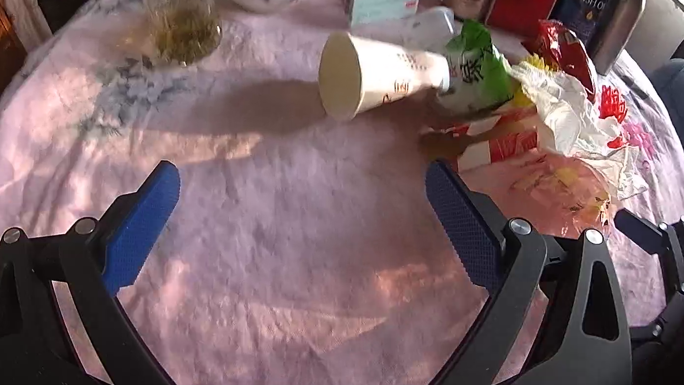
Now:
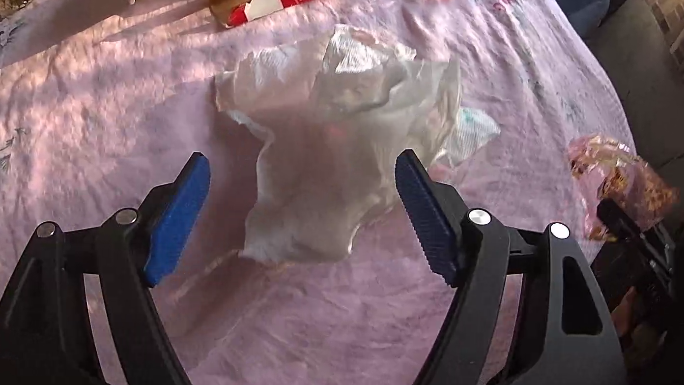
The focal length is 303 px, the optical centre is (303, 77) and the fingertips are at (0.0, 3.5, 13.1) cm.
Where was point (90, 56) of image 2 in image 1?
[275, 166]
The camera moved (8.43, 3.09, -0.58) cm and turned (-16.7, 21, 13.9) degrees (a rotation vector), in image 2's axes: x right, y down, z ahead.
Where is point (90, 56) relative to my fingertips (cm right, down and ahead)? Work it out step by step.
In image 1: (275, 166)
Lens distortion: too large to triangulate
Depth by eye ≈ 19.2 cm
Right of the camera ≈ -16.5 cm
Down from the camera ≈ -1.6 cm
Offset = (right, down, depth) - fingertips = (-16.5, -1.6, 19.2) - (0.0, 3.5, 13.1) = (-16.5, -5.1, 6.1) cm
Would closing now pinch that exact spot? no
